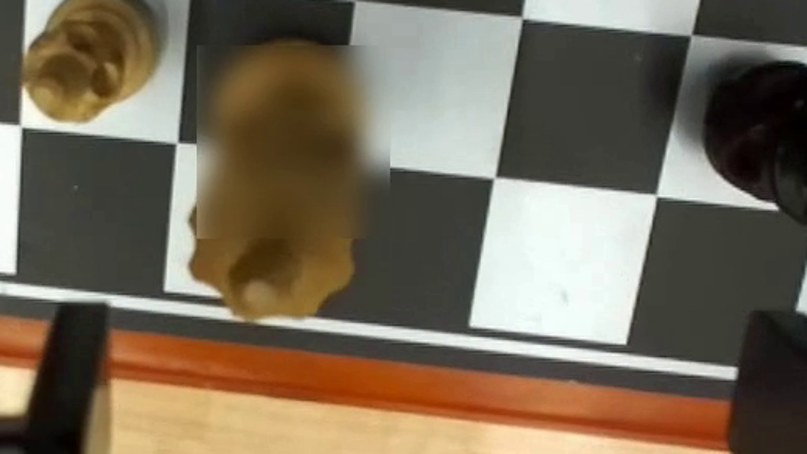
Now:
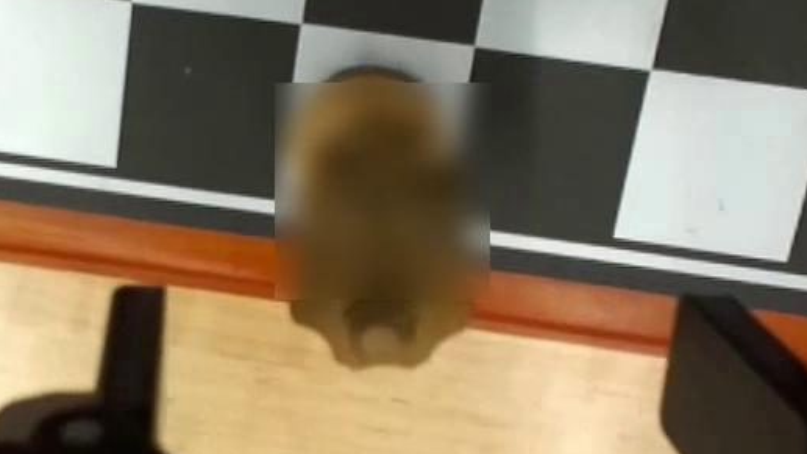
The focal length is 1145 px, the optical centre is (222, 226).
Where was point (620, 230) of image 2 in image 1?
[474, 319]
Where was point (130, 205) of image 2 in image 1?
[31, 306]
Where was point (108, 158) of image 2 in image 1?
[8, 266]
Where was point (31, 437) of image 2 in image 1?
on the gripper
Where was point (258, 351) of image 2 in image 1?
[159, 426]
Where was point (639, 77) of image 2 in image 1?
[484, 184]
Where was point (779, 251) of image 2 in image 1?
[618, 336]
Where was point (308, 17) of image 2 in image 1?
[182, 137]
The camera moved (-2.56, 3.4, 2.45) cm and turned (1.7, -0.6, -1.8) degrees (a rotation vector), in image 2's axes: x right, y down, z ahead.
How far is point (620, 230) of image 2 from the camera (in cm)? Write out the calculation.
Match in image 1: (474, 319)
Lens distortion: small
Without the rotation = (474, 319) rotated by (-1.7, 0.6, 1.8) degrees = (484, 362)
Disparity in x = 484 - 620 = -136 px
Pixels from centre = 484 - 222 = 262 px
Depth = (focal length · move right - pixels from centre · move ahead) / disparity = (1145 · (-2.56) - 262 · 2.45) / (-136) = (-2931.2 - 641.9) / (-136) = -3573.1 / (-136) = 26.3 cm
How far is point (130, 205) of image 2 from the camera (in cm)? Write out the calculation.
Match in image 1: (31, 306)
Lens distortion: small
Without the rotation = (31, 306) rotated by (-1.7, 0.6, 1.8) degrees = (40, 334)
Disparity in y = 334 - 205 = 129 px
Pixels from centre = 334 - 226 = 108 px
Depth = (focal length · move down - pixels from centre · move ahead) / disparity = (1145 · 3.4 - 108 · 2.45) / 129 = (3893 - 264.6) / 129 = 3628.4 / 129 = 28.1 cm
